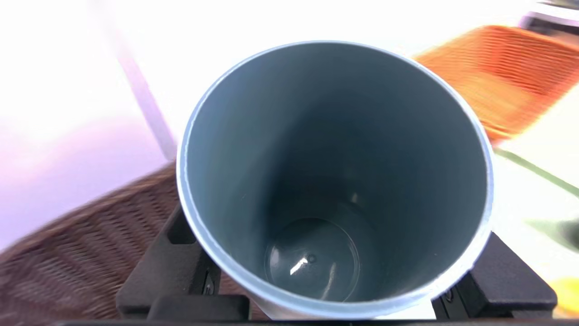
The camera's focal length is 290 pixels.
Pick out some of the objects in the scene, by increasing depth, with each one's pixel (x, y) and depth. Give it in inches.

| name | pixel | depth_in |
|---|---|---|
| brown wicker basket | [74, 267] | 11.3 |
| orange plastic basket | [510, 77] | 21.1 |

